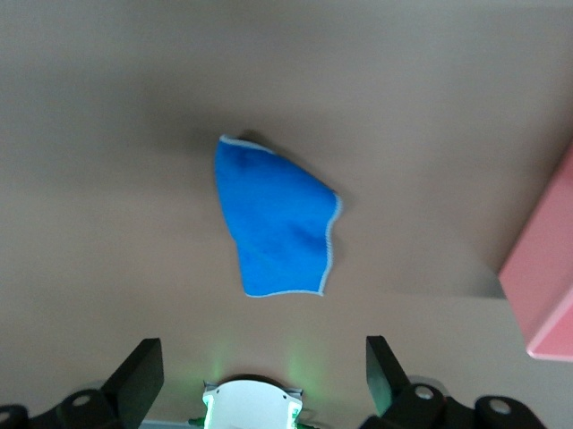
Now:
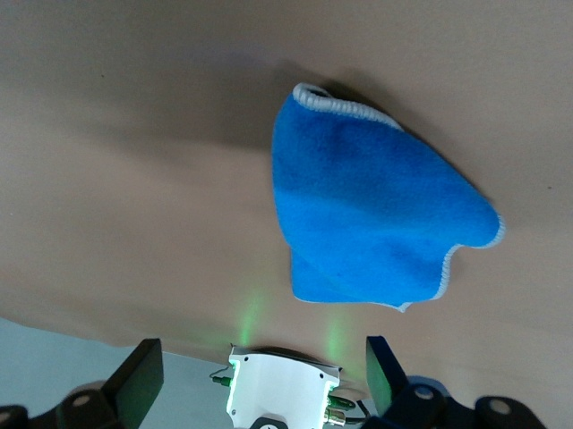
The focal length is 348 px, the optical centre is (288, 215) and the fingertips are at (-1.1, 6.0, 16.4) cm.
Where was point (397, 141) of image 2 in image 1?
[271, 157]
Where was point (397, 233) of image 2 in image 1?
[291, 216]
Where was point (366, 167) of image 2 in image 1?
[259, 170]
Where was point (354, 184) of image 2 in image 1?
[256, 179]
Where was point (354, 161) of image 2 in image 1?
[253, 167]
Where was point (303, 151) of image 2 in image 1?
[228, 165]
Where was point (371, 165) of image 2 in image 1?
[261, 169]
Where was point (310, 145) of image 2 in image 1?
[230, 161]
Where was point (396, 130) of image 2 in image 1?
[271, 153]
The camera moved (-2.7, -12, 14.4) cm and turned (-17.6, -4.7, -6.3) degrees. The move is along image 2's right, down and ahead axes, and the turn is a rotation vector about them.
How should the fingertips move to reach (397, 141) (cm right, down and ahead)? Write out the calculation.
Match in image 1: (271, 157)
Lens distortion: small
Without the rotation = (271, 157) rotated by (17.6, 4.7, 6.3) degrees = (313, 37)
Parallax in y = 37 − 141 = -104 px
Pixels from centre = 37 − 215 = -178 px
Depth = (focal length × move down − pixels from centre × move ahead) / parallax = (348 × (-12) − (-178) × 14.4) / (-104) = (-4176 − (-2563.2)) / (-104) = -1612.8 / (-104) = 15.5 cm
Right of the camera = (x − centre x) × depth / focal length = (397 − 288) × 15.5 / 348 = 4.9 cm
Down from the camera = (y − centre y) × depth / focal length = (141 − 215) × 15.5 / 348 = -3.3 cm
From the fingertips = (right, down, depth) − fingertips = (4.9, -3.3, 15.5) − (-1.1, 6.0, 16.4) = (6.0, -9.3, -0.9) cm
Between the fingers? no
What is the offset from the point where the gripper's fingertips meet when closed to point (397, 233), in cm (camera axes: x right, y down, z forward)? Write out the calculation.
Match in image 1: (291, 216)
Lens distortion: small
Without the rotation = (291, 216) rotated by (17.6, 4.7, 6.3) degrees = (327, 108)
Parallax in y = 108 − 233 = -125 px
Pixels from centre = 108 − 215 = -107 px
Depth = (focal length × move down − pixels from centre × move ahead) / parallax = (348 × (-12) − (-107) × 14.4) / (-125) = (-4176 − (-1540.8)) / (-125) = -2635.2 / (-125) = 21.1 cm
Right of the camera = (x − centre x) × depth / focal length = (397 − 288) × 21.1 / 348 = 6.6 cm
Down from the camera = (y − centre y) × depth / focal length = (233 − 215) × 21.1 / 348 = 1.1 cm
From the fingertips = (right, down, depth) − fingertips = (6.6, 1.1, 21.1) − (-1.1, 6.0, 16.4) = (7.7, -4.9, 4.7) cm
Between the fingers? no
